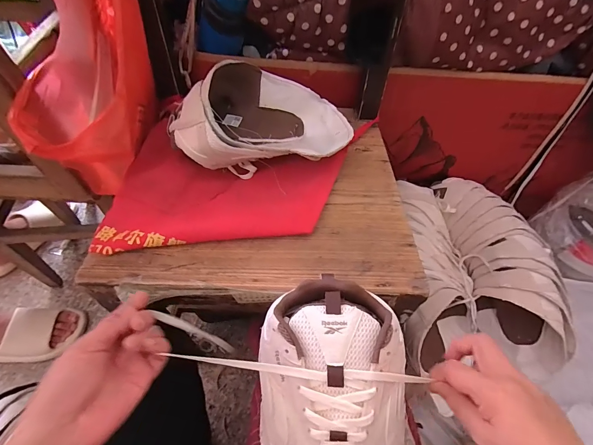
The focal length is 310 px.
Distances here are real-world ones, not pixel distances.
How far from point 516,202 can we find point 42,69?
97.8 cm

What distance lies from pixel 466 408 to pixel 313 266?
20.7 centimetres

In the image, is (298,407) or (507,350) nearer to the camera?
(298,407)

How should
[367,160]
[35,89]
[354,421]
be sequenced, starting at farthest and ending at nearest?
[367,160] > [35,89] > [354,421]

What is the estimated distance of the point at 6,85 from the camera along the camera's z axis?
1.190ft

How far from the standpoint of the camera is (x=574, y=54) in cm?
58.7

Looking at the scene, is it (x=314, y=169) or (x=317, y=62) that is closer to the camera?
(x=314, y=169)

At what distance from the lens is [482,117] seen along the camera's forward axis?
0.631 m

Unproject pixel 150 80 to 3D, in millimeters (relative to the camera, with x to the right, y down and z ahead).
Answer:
(-230, -223, 495)

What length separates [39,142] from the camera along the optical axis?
344 mm

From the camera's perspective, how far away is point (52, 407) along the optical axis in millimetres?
244

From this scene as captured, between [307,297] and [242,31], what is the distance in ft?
1.442

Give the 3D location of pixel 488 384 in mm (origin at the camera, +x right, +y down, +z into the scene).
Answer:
(171, 144, 280)

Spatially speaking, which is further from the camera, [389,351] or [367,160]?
[367,160]

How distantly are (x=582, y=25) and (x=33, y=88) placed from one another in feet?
2.693

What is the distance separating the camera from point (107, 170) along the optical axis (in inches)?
17.32

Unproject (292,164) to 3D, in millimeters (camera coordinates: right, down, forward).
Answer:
(-5, -90, 485)

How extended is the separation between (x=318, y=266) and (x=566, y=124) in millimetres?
633

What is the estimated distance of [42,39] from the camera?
0.401 m

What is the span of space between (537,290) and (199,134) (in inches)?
24.46

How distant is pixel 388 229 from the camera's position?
1.407 ft

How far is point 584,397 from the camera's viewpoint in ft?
2.244

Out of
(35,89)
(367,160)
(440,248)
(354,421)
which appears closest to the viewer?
(354,421)
